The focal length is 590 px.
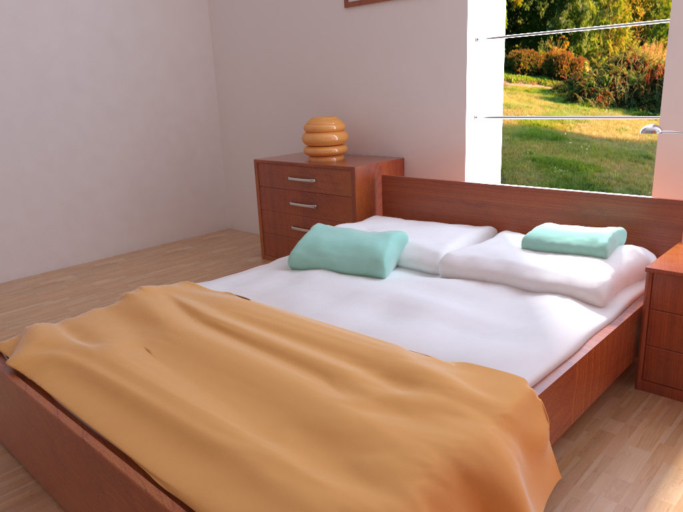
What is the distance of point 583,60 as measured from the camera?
444 centimetres

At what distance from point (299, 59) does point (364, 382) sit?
2.75m

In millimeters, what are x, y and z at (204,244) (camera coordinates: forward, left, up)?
(4128, 957, 81)

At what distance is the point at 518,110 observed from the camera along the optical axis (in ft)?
15.7

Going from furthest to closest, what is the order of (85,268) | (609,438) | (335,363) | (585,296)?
(85,268) > (585,296) > (609,438) > (335,363)

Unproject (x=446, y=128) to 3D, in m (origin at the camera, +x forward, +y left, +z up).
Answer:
(3.05, -0.54, 0.66)

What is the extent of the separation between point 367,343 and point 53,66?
9.53ft

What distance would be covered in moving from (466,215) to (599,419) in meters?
1.22

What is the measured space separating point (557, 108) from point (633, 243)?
263 centimetres

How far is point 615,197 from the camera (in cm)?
231

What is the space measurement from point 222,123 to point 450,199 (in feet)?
7.11

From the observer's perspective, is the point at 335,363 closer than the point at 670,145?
Yes

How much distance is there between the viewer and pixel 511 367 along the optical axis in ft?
4.92

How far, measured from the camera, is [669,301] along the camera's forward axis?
1.84 metres

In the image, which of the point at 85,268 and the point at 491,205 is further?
the point at 85,268

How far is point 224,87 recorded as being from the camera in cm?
423

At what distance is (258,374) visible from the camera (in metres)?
1.45

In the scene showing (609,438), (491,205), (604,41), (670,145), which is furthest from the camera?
(604,41)

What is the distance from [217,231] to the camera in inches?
177

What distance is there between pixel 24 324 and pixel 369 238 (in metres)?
1.71

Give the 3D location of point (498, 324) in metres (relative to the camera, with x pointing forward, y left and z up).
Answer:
(1.79, -0.48, -0.21)

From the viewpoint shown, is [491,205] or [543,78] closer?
[491,205]

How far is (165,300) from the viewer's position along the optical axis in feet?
6.61
